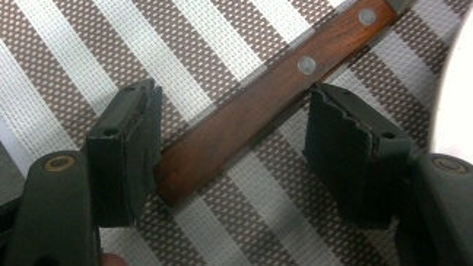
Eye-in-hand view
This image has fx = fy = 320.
The striped placemat at [82, 8] lands on which side, left or right, if the image is flipped top-to-bottom? Left.
If you cut the picture in two and binned the half with the part of the striped placemat at [82, 8], which half, right or left, did you bin? Left.
